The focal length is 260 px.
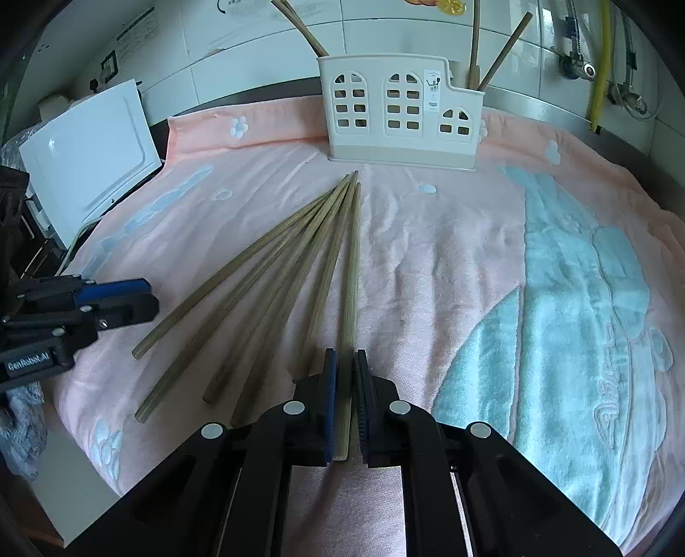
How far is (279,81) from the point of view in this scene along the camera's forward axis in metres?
0.356

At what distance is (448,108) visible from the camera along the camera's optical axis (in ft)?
0.741

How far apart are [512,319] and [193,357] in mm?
192

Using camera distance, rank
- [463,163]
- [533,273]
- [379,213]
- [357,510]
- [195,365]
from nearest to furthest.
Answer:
1. [357,510]
2. [195,365]
3. [533,273]
4. [379,213]
5. [463,163]

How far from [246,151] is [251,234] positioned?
285 millimetres

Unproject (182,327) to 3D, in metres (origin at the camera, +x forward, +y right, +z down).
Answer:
(0.152, -0.106, 0.024)

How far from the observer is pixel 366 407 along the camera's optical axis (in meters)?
0.082

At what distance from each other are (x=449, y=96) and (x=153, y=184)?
0.516 metres

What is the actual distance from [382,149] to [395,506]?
1.089ft

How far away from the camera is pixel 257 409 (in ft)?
0.375

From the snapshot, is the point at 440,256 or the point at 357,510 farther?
the point at 440,256

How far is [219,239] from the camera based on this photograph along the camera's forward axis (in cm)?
21.3

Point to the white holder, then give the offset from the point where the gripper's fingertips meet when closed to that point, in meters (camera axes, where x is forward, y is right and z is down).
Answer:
(402,112), offset (0.113, 0.068, -0.240)

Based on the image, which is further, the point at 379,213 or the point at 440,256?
the point at 379,213

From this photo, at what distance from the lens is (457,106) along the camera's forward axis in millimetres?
221

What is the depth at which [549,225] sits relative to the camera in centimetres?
19.5

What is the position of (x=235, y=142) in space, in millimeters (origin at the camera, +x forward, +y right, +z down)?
(420, -205, -287)

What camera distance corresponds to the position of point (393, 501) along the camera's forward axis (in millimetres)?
81
